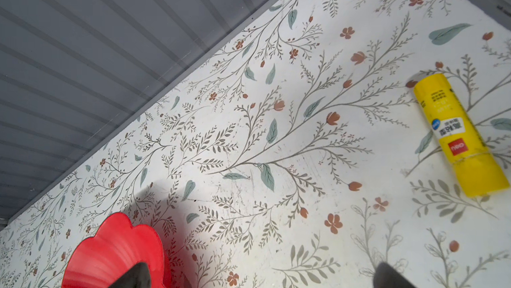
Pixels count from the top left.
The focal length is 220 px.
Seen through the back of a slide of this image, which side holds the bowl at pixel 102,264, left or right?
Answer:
Right.
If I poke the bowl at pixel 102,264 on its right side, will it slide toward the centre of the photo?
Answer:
No.
